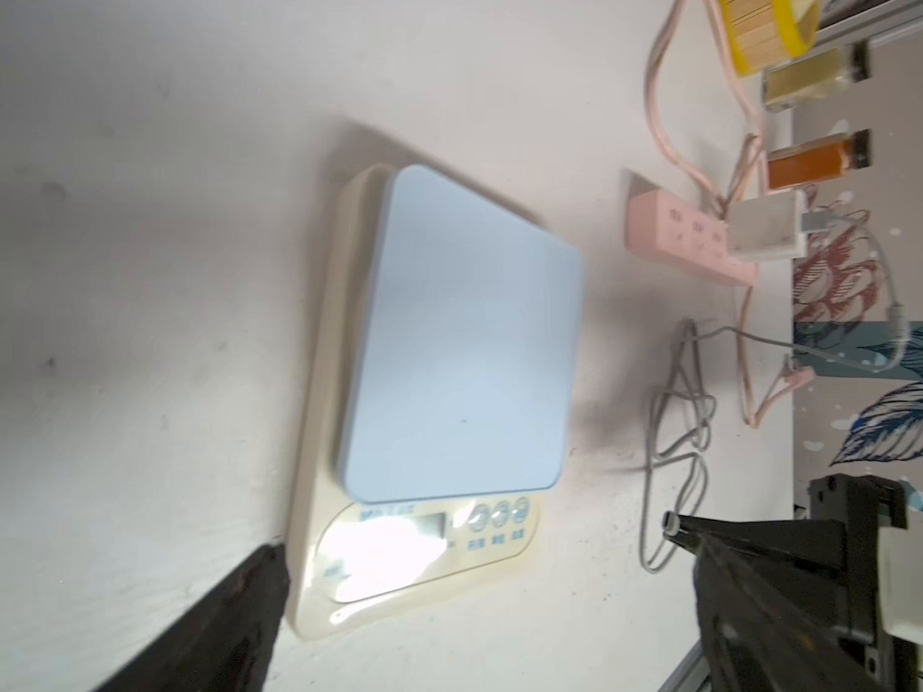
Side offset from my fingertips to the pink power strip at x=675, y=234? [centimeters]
15.5 centimeters right
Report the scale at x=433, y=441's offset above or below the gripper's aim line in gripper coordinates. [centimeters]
2.8 centimeters down
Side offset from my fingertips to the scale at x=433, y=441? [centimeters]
2.0 centimeters left
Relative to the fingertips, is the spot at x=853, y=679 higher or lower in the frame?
lower
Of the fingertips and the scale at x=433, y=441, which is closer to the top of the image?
the scale at x=433, y=441
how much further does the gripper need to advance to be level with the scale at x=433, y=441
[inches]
roughly 2.8 inches
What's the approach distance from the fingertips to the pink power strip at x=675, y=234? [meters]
roughly 0.265 meters
